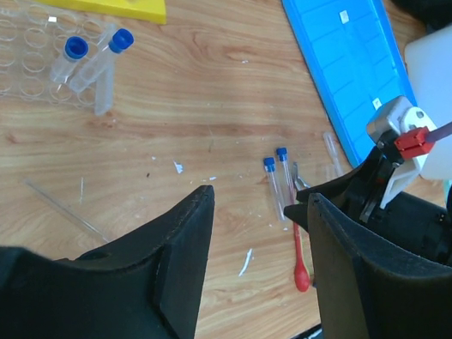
Question: Treating the image as a 2D array with row 0 at the bottom, is the blue-capped test tube at (269, 166) in a lower-numbered row than the small tube at (75, 50)?
Answer: yes

Question: If someone said the blue-capped test tube at (269, 166) is to the right of the small tube at (75, 50) in this photo, would they be wrong?
Answer: no

Question: If the arm drove the camera straight at either of the blue-capped test tube at (269, 166) or the small tube at (75, 50) at the same speed, which would leave less time to stop before impact?
Answer: the small tube

Question: To crop this photo so the blue-capped test tube at (269, 166) is cut out but the small tube at (75, 50) stays in, which side should be trimmed: left or right?
Answer: right

